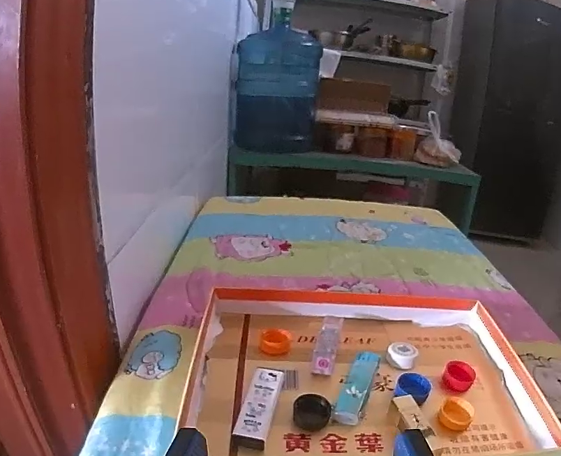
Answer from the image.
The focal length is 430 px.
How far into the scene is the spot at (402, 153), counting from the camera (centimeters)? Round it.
The camera is 140 centimeters from the spot at (402, 153).
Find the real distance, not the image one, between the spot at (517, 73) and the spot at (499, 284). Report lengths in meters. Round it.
They're about 1.95 meters apart.
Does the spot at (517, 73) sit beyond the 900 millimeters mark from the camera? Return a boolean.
true
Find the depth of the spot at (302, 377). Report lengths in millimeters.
Somewhere near 359 millimeters.
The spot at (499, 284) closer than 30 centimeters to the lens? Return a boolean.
false
